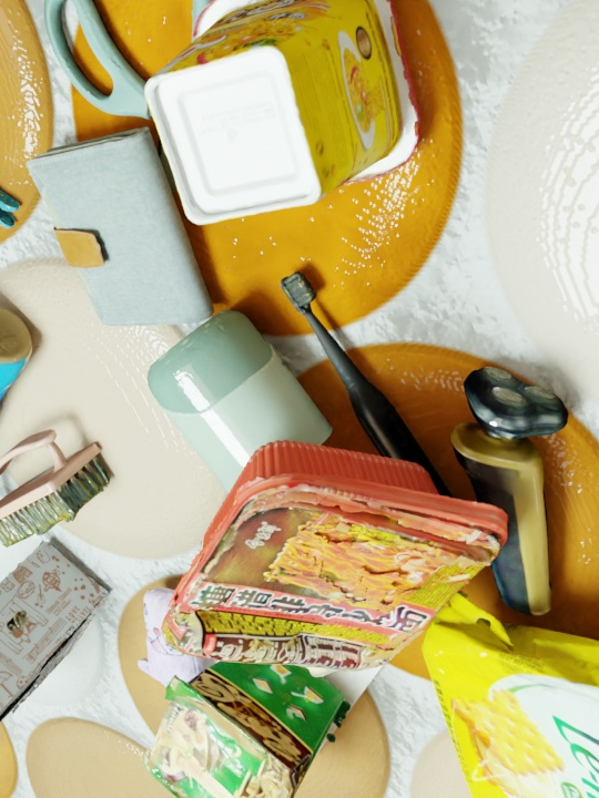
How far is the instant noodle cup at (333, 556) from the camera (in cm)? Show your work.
Opposite edges: (196, 556), (497, 554)
Actual size ≈ 18.3 cm
Size in pixels = √((497 − 196)² + (556 − 554)²) = 301 px
Focal length ≈ 1020 px
Distance from the camera = focal length × actual size ÷ size in pixels = 1020 × 18.3 ÷ 301 = 62.0 cm
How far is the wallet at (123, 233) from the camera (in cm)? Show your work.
Opposite edges: (93, 139), (160, 325)
Actual size ≈ 13.2 cm
Size in pixels = √((160 − 93)² + (325 − 139)²) = 198 px
Distance from the camera = focal length × actual size ÷ size in pixels = 1020 × 13.2 ÷ 198 = 68.0 cm
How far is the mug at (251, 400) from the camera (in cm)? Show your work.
Opposite edges: (222, 311), (323, 443)
Actual size ≈ 11.2 cm
Size in pixels = √((323 − 222)² + (443 − 311)²) = 166 px
Distance from the camera = focal length × actual size ÷ size in pixels = 1020 × 11.2 ÷ 166 = 68.8 cm
